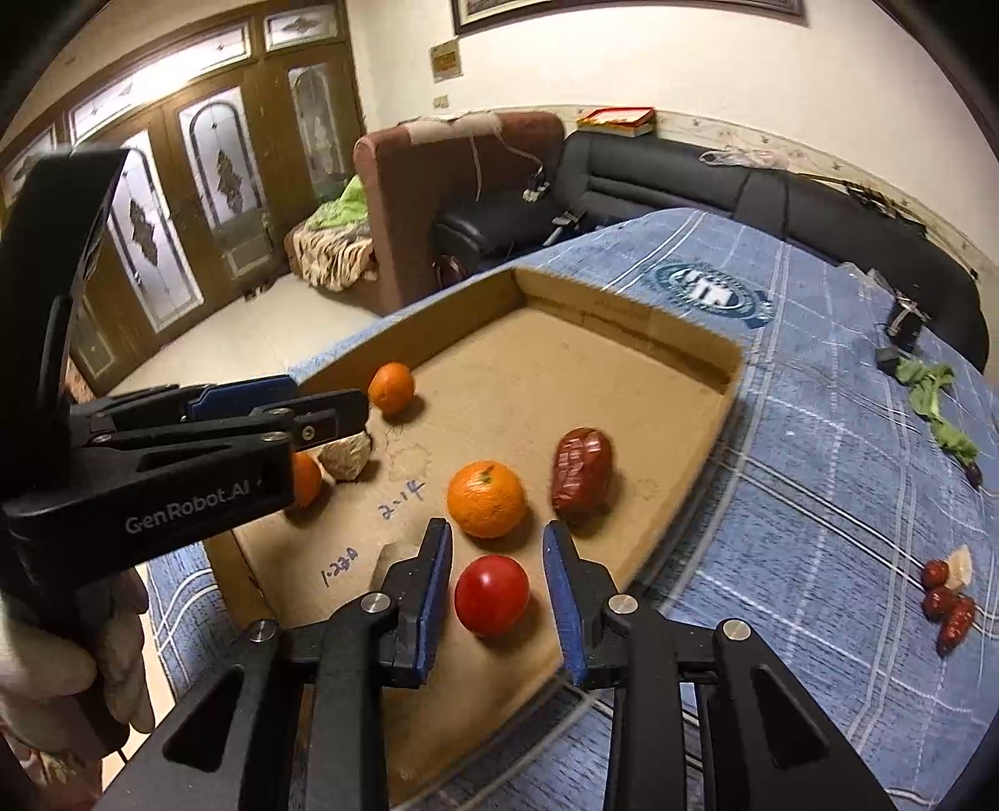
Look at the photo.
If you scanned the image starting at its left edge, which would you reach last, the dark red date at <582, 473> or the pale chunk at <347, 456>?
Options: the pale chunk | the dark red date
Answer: the dark red date
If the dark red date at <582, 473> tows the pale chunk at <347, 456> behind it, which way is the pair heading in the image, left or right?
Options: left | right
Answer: right
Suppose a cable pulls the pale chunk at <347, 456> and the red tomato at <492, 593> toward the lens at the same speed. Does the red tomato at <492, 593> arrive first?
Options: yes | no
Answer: yes
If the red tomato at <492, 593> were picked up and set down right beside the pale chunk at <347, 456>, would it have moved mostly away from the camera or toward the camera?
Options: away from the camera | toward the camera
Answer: away from the camera
